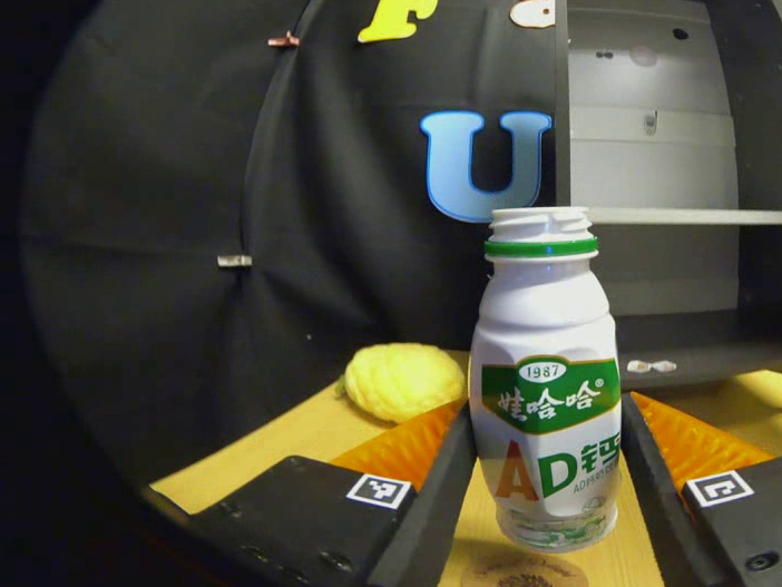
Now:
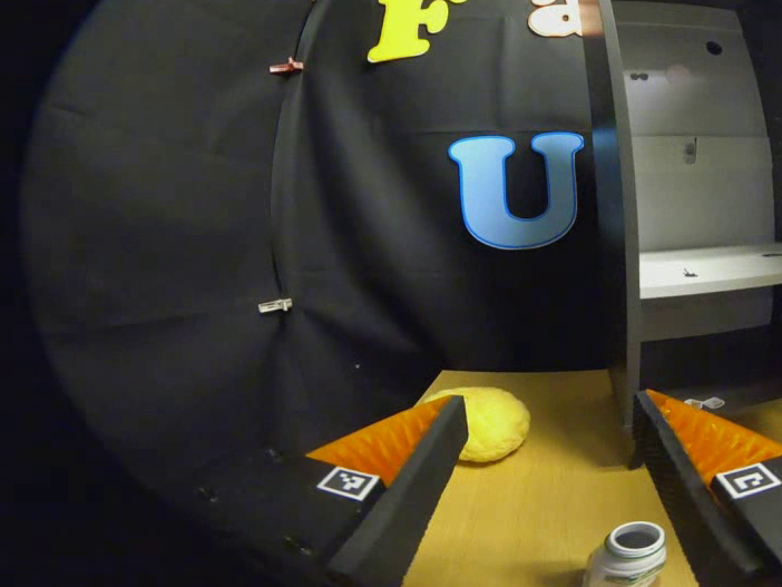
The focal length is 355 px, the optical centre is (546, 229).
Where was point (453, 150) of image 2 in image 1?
[425, 123]
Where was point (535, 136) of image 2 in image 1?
[504, 114]
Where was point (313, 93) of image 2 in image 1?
[304, 66]
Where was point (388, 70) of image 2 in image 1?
[375, 49]
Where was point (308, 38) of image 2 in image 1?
[307, 18]
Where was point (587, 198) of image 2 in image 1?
[549, 175]
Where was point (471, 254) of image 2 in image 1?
[432, 225]
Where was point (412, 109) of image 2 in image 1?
[392, 85]
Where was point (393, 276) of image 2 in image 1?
[353, 242]
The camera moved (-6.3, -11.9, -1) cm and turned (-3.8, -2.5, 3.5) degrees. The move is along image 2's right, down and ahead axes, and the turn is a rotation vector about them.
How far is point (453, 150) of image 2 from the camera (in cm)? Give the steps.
Match in image 1: (425, 123)
Lens distortion: too large to triangulate
Depth ~ 80.4 cm
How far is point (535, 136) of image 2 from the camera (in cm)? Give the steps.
Match in image 1: (504, 114)
Lens distortion: too large to triangulate
Depth ~ 81.5 cm
